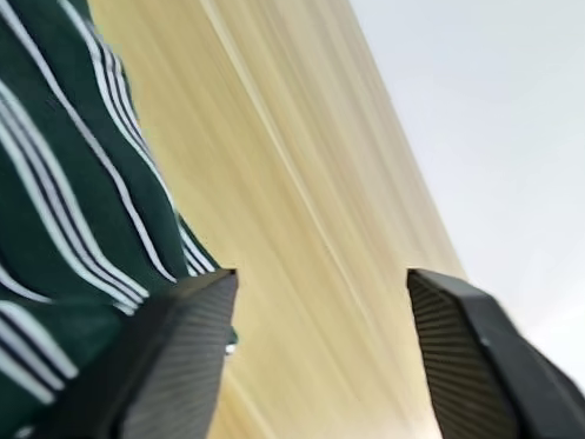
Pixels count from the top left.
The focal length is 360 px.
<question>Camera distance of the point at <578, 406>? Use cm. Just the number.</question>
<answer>5.3</answer>
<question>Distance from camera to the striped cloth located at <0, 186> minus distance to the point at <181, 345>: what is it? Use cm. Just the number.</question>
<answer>4.2</answer>
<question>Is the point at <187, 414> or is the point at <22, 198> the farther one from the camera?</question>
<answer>point at <22, 198></answer>
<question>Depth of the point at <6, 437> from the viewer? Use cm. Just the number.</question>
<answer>8.5</answer>
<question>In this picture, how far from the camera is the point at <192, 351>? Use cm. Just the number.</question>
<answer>7.1</answer>
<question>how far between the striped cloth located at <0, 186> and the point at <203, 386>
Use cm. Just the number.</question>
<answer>9.0</answer>
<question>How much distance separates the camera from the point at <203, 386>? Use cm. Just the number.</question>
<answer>7.7</answer>
